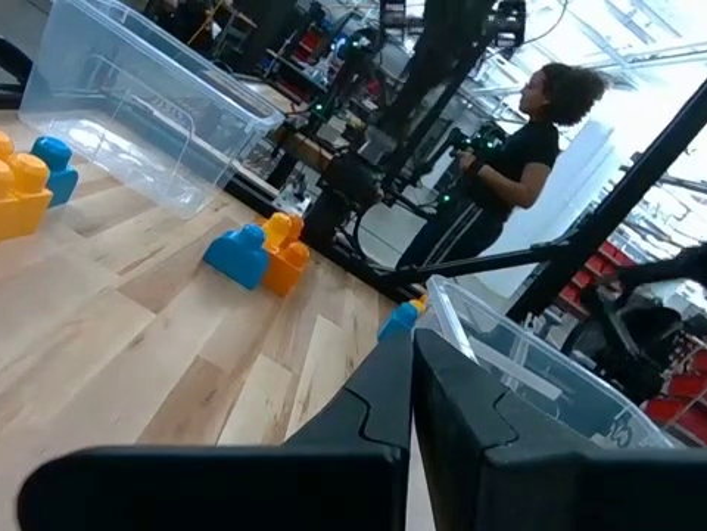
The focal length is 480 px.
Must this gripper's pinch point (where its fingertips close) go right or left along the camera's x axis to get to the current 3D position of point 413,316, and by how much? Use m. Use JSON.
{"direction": "right", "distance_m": 0.063}

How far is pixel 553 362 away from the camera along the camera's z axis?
1.405 ft

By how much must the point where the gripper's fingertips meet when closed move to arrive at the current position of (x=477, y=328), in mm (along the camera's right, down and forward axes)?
(93, 34, 297)

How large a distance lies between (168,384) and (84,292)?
100mm

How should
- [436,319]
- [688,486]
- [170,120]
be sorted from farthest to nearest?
1. [170,120]
2. [436,319]
3. [688,486]

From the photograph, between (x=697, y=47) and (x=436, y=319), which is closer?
(x=436, y=319)

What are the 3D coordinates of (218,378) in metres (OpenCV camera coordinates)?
(-0.104, 0.087, 0.373)

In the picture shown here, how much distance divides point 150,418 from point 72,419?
0.045 metres

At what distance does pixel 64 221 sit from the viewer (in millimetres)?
421

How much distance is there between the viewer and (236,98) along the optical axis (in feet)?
2.178

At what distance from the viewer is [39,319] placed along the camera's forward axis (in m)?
0.315

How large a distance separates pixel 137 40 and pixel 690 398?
5.326 metres

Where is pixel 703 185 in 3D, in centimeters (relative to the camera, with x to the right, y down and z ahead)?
(333.6, -76.5, 438.3)

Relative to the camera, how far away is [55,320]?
0.322 m

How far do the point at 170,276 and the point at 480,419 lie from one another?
431 mm

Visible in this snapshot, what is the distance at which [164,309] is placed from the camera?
15.90 inches

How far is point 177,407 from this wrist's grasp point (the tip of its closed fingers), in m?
0.262

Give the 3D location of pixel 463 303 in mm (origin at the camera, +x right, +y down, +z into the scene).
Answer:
(92, 31, 394)

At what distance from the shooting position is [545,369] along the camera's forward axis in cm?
43.0

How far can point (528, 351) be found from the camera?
0.424m

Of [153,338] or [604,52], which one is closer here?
[153,338]

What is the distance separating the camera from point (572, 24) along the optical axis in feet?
15.155

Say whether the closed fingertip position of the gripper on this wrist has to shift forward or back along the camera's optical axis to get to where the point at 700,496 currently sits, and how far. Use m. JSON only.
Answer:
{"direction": "back", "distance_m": 0.075}

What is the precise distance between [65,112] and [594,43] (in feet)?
17.207

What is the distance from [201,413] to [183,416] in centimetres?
1.5

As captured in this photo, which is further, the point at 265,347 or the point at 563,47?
the point at 563,47

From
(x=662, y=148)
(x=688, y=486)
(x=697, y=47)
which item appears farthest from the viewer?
(x=697, y=47)
